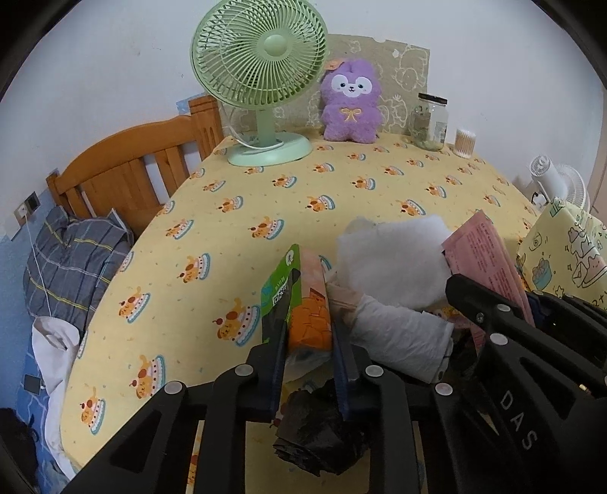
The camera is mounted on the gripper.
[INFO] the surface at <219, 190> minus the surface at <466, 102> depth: -10 centimetres
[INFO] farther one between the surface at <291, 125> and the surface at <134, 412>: the surface at <291, 125>
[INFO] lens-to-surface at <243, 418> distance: 6 centimetres
